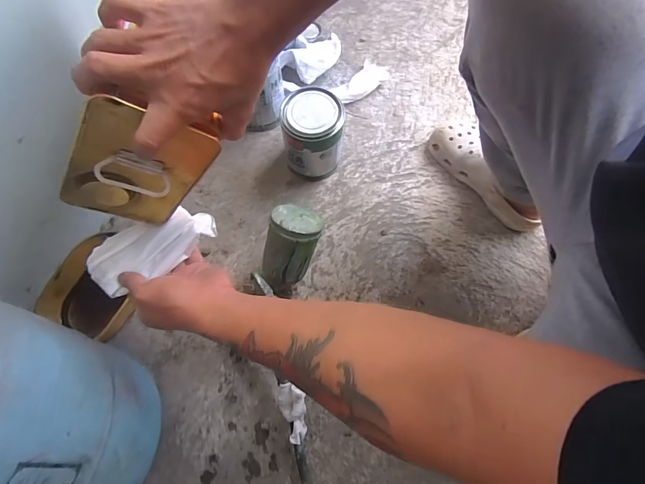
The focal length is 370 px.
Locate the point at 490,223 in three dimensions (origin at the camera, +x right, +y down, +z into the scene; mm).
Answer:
(309, -33, 676)

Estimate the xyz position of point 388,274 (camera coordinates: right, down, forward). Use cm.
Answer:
(11.7, 5.8, 64.6)

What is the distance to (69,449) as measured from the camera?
13.45 inches

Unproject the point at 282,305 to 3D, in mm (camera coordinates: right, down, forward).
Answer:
(-36, 56, 326)

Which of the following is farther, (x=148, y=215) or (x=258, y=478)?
(x=258, y=478)

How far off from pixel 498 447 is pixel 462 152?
57.6 cm

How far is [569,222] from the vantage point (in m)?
0.394

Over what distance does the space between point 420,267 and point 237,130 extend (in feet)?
1.399

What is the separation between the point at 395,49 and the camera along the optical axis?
81.4 centimetres

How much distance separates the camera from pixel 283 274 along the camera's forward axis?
1.827 feet

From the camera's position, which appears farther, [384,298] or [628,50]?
[384,298]

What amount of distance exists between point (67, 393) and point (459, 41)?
934mm

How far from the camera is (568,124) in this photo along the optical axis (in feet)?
1.179

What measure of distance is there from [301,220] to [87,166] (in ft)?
0.901

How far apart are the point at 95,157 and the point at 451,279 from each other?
1.795ft

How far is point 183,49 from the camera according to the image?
10.47 inches

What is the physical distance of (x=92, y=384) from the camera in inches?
15.00

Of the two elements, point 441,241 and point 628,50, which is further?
point 441,241

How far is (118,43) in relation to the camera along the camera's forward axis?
0.875 feet

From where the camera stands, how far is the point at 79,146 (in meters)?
0.310

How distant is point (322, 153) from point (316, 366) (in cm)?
42.6

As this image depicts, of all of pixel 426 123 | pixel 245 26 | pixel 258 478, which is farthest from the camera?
pixel 426 123

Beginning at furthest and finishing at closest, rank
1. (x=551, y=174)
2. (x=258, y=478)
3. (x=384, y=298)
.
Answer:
(x=384, y=298)
(x=258, y=478)
(x=551, y=174)
